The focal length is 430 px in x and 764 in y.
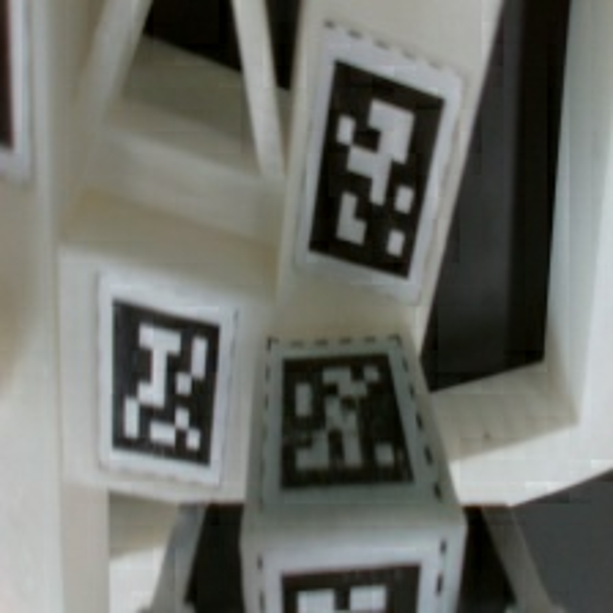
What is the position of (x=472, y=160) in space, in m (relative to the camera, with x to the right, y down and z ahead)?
(0.069, -0.034, 0.186)

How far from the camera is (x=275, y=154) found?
9.4cm

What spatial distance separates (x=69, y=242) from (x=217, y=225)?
30 millimetres

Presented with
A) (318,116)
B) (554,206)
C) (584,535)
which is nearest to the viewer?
(318,116)

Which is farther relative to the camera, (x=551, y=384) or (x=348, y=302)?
(x=551, y=384)

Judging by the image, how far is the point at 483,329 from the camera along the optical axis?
210mm

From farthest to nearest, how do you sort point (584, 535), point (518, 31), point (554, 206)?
1. point (584, 535)
2. point (554, 206)
3. point (518, 31)

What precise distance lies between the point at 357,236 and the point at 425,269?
1.6 centimetres

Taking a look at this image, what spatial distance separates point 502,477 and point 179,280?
159mm

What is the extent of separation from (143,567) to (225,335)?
122 millimetres

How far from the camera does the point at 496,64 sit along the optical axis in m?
0.176

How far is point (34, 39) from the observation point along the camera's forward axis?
79mm

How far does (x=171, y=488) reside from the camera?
0.104 meters

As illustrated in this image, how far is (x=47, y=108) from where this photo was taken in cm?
8.3

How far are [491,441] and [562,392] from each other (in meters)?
0.039

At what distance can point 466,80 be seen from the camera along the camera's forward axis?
3.32 inches

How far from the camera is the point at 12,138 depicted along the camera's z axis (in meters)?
0.083

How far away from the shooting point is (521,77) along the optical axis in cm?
17.8

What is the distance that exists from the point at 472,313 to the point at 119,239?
165 mm

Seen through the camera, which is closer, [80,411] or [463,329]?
[80,411]

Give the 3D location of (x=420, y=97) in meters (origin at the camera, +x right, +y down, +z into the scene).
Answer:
(0.021, -0.023, 0.085)

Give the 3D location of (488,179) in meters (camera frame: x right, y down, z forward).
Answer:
(0.078, -0.030, 0.189)

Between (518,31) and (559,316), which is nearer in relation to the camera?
(518,31)
